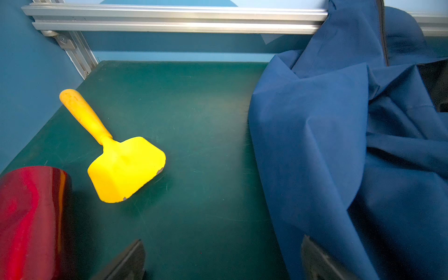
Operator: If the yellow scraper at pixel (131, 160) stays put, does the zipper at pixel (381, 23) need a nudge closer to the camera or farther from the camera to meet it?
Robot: Closer
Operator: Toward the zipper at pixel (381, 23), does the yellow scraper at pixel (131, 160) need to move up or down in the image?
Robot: Up
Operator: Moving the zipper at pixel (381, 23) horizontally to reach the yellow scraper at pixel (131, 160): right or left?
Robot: Left
